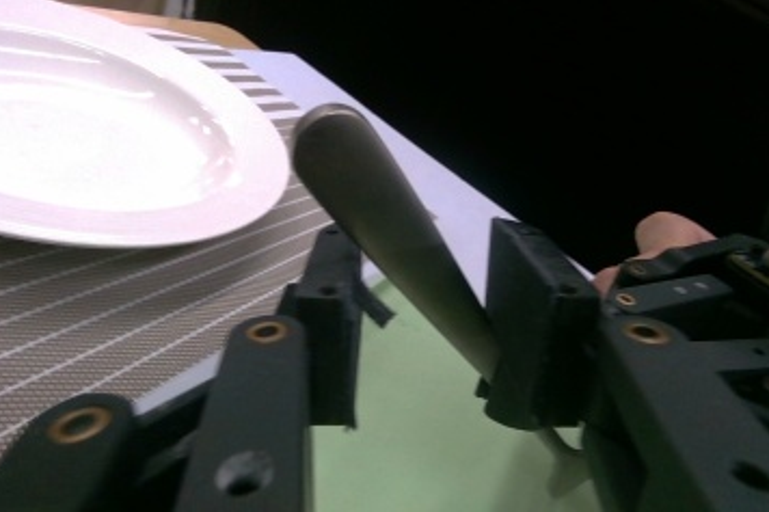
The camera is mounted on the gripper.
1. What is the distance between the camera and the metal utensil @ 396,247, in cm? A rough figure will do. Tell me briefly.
The z-distance from the camera to the metal utensil @ 396,247 is 8 cm.
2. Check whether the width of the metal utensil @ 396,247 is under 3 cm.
Yes
